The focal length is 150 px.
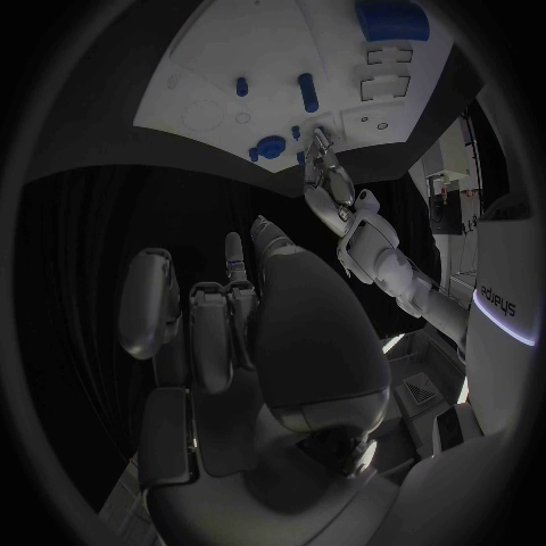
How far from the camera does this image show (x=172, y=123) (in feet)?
0.51

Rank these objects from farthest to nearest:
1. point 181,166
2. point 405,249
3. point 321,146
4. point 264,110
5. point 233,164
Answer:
point 405,249
point 233,164
point 181,166
point 321,146
point 264,110

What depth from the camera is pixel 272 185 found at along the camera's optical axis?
0.59 meters

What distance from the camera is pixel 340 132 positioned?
0.771ft

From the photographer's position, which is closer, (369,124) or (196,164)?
(369,124)

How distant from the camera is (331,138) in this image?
25.5cm

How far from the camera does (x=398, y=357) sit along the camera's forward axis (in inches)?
74.62

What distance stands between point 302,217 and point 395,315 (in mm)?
1024

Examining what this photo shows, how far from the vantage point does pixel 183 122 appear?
16.2 cm

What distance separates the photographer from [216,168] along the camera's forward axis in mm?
350

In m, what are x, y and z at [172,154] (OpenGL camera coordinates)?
(-0.191, 0.188, -0.229)

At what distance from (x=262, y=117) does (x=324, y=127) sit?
11.8 centimetres

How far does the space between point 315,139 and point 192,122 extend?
0.687 feet

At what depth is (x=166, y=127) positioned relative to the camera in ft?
0.52

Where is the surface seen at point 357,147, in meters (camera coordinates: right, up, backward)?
(0.216, 0.246, -0.287)

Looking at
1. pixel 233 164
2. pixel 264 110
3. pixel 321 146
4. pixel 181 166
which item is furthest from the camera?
pixel 233 164

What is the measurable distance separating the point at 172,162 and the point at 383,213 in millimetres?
1302

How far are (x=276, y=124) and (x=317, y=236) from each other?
2.801ft

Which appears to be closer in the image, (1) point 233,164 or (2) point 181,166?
(2) point 181,166

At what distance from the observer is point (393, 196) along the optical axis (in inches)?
35.61

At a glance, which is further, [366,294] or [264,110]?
[366,294]

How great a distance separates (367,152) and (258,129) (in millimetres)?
309

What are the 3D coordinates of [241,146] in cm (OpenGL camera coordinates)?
(-5.6, 20.8, -26.9)
